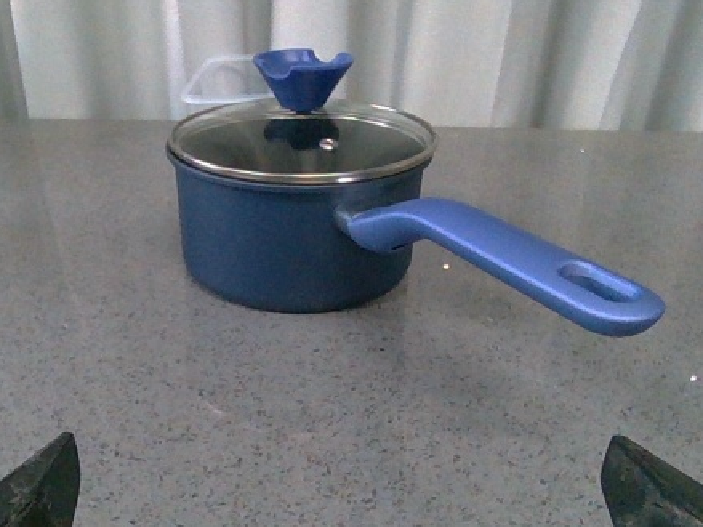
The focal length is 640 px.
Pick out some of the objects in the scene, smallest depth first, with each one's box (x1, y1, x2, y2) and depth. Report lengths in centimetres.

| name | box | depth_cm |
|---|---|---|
| blue saucepan | [167, 50, 665, 336] | 35.0 |
| clear plastic container | [181, 54, 272, 106] | 75.2 |

